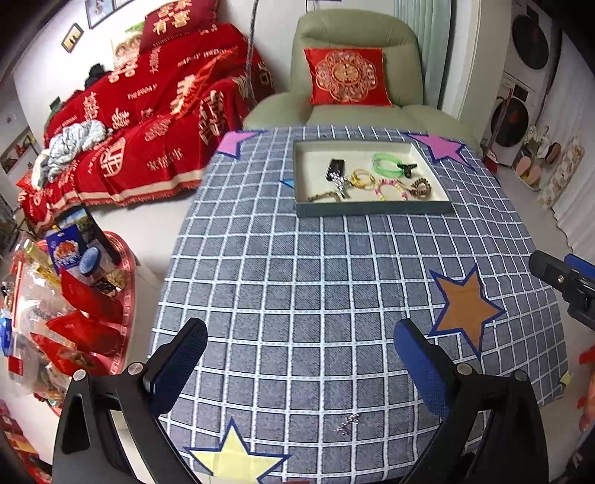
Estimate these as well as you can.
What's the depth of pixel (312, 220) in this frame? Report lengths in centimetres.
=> Depth: 38.1 centimetres.
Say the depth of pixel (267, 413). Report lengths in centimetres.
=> Depth: 22.5 centimetres.
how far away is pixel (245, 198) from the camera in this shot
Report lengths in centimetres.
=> Somewhere near 42.3 centimetres.
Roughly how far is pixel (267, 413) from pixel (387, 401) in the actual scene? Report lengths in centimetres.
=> 14.5 centimetres
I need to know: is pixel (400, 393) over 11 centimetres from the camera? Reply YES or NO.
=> YES
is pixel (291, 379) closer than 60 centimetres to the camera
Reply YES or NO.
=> YES
